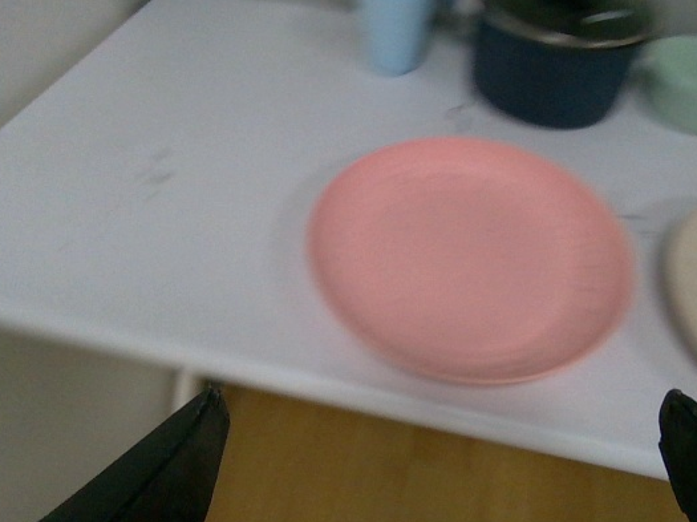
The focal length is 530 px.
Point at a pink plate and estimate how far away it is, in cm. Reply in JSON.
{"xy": [465, 254], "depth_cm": 41.8}
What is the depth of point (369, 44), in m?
0.55
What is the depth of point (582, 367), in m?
0.36
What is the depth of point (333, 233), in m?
0.40
